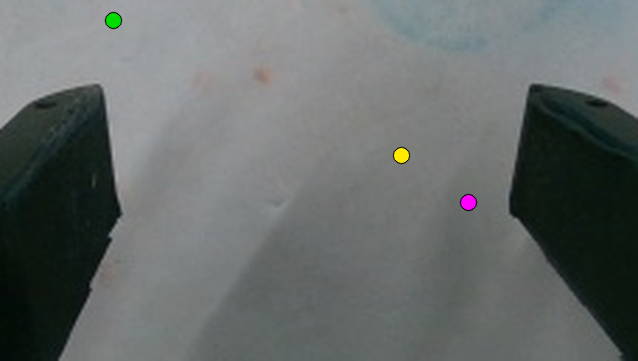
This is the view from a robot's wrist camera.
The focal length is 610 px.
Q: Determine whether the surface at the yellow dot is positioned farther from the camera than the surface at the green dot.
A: No
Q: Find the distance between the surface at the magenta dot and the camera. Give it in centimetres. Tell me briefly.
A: 11.8 centimetres or so.
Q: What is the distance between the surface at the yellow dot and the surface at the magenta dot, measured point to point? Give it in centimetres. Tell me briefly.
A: Approximately 1.6 centimetres.
